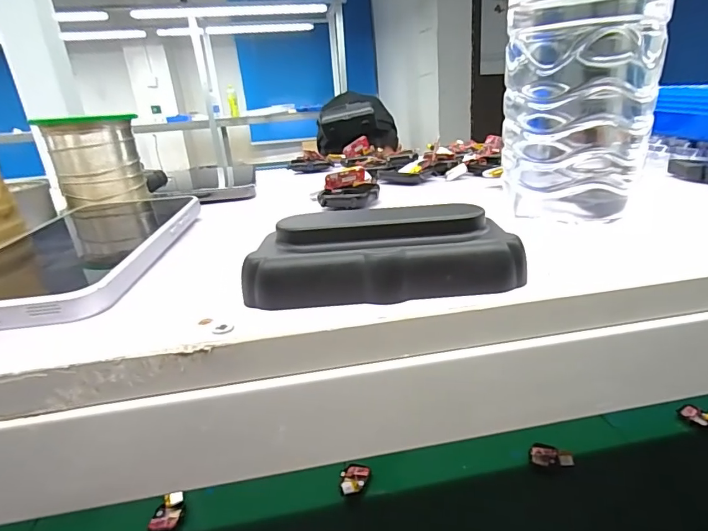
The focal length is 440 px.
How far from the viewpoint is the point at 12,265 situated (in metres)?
0.259

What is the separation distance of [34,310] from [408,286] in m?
0.136

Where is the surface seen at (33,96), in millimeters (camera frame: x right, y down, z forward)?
(-315, -167, 475)

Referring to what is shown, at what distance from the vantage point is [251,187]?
0.371m

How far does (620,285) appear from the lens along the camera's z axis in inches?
6.45

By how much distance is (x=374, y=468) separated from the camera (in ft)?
2.008

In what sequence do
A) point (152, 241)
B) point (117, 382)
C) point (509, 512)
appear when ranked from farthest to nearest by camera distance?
point (509, 512)
point (152, 241)
point (117, 382)

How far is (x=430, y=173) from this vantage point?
381 millimetres

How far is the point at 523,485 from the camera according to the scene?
0.578m

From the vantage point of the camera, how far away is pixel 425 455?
60.7 centimetres

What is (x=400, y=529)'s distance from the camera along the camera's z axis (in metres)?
0.574

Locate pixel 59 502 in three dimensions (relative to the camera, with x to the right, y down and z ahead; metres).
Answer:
(-0.099, 0.080, 0.156)

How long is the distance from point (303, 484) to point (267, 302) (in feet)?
1.683

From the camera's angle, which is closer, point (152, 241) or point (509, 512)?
point (152, 241)

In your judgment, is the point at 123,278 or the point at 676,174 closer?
the point at 123,278

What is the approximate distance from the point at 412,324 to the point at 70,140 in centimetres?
31.0

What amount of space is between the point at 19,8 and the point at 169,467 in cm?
49.6

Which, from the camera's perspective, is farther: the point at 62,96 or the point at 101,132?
the point at 62,96

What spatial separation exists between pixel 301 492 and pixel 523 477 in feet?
0.992

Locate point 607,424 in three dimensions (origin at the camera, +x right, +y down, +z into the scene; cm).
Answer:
(39.1, 24.5, 64.4)

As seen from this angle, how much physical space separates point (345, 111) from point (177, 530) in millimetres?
680

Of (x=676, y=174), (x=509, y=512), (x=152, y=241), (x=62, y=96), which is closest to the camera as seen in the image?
(x=152, y=241)

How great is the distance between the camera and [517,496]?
575 millimetres
